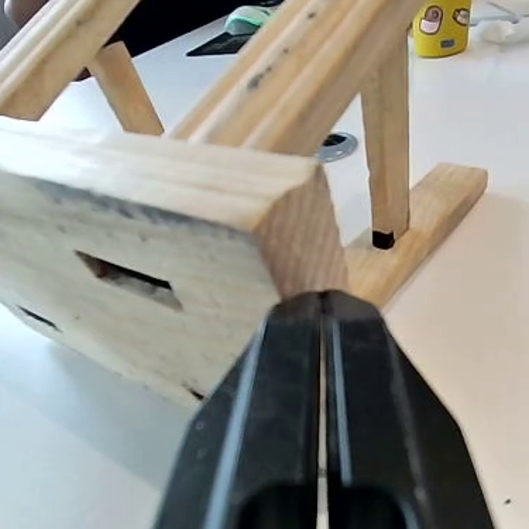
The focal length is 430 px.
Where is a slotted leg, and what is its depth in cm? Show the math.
Location: (113, 68)
Edges: (109, 102), (141, 86)
Size in pixels = √((141 - 109)² + (102 - 86)²) = 36 px
Real size ≈ 2.0 cm
Depth = focal length × real size / size in pixels = 430 × 2.0 / 36 = 23.9 cm
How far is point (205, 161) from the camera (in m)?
0.09
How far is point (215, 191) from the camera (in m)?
0.09
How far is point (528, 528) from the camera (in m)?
0.15
